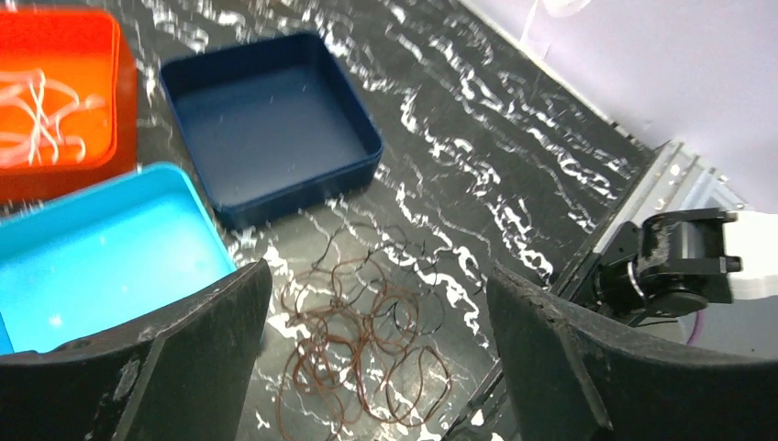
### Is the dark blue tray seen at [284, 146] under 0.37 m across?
yes

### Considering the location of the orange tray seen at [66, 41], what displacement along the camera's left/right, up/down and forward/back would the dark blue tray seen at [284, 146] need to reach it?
0.234 m left, then 0.110 m up, then 0.027 m back

